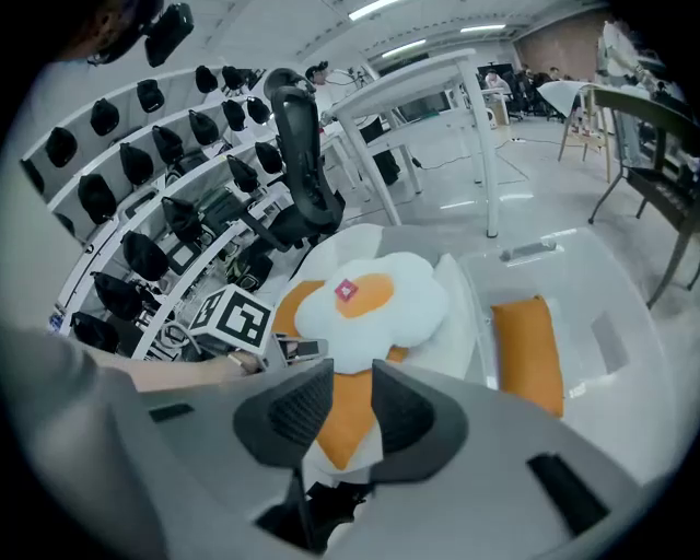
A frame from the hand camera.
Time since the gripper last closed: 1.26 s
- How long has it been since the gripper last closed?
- It has been 1.26 s since the gripper last closed.
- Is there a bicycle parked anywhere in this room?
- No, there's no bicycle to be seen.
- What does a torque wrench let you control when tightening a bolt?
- How much torque is applied
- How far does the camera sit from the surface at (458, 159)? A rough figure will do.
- 145 centimeters
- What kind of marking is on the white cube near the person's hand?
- It has a black-and-white square pattern that looks like a coded marker.
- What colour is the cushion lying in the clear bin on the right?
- The cushion in the clear bin is orange.
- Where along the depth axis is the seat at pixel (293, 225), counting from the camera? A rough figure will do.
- 80 centimeters
